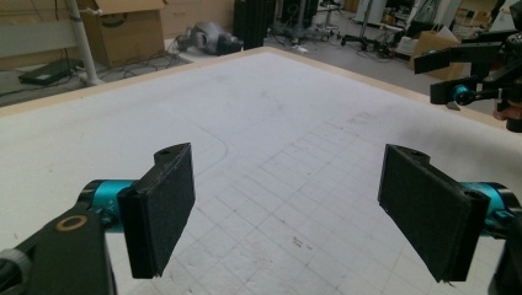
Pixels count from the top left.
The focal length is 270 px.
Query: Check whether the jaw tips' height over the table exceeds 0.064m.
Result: yep
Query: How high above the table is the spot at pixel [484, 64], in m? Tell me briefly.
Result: Relative to the table, the height of the spot at pixel [484, 64] is 0.101m.
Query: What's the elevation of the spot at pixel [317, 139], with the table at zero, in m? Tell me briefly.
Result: The spot at pixel [317, 139] is 0.000m above the table.
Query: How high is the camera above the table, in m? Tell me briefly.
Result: The lens's height over the table is 0.175m.
